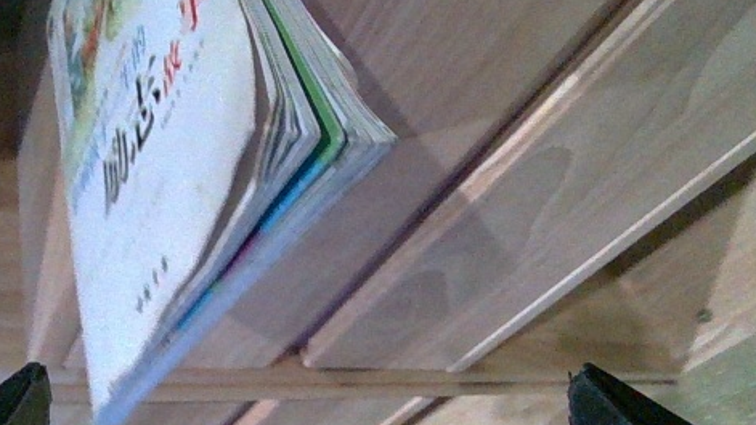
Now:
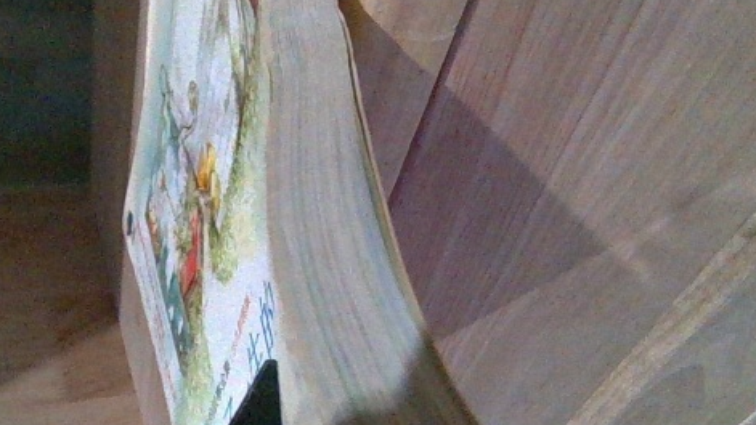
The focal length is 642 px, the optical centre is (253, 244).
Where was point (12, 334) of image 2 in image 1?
out of view
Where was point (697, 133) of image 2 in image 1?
[439, 55]
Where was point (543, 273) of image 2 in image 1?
hidden
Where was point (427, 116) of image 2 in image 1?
out of view
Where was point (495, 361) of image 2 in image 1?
hidden
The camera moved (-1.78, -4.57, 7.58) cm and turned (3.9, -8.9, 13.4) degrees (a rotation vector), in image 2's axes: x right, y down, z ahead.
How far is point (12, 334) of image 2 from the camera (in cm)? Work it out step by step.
Same point in image 1: out of view, so can't triangulate
Depth ≈ 36.2 cm
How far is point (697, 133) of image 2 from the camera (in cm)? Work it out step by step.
Same point in image 1: (439, 55)
Lens distortion: small
With the camera's turn undone = (439, 55) rotated by (-3.9, 8.9, -13.4) degrees = (500, 42)
Parallax in x = 500 - 697 = -197 px
Pixels from centre = 500 - 253 = 247 px
Depth = (focal length · move right - pixels from centre · move ahead) / parallax = (642 · (-1.78) - 247 · 7.58) / (-197) = (-1142.76 - 1872.26) / (-197) = -3015.02 / (-197) = 15.3 cm
